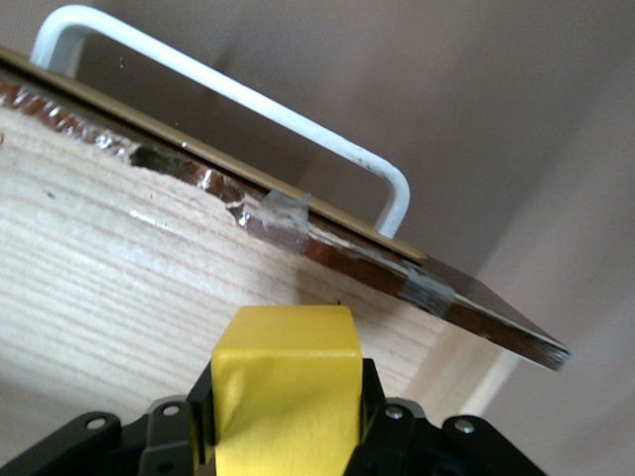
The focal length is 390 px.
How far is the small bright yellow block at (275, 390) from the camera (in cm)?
12.7
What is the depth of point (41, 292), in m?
0.207
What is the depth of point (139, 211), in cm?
19.7
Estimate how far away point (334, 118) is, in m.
0.294
